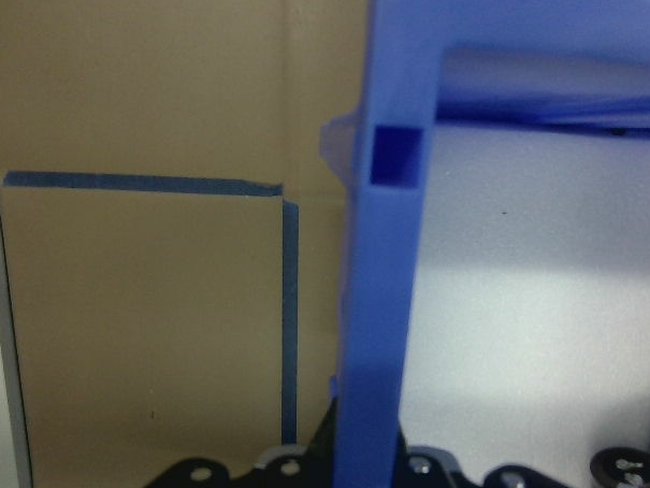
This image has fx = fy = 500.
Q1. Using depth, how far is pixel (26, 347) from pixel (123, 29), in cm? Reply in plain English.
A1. The Euclidean distance from pixel (26, 347) to pixel (123, 29) measures 22.1 cm.

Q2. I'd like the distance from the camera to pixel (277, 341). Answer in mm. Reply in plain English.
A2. The distance from the camera to pixel (277, 341) is 327 mm.

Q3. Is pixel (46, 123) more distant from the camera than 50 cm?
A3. No

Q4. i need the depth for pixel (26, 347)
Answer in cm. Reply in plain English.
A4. Pixel (26, 347) sits 33.9 cm from the camera.

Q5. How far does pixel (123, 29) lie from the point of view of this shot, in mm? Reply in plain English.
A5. From the lens, pixel (123, 29) is about 293 mm away.

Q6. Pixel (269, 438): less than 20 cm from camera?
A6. Yes

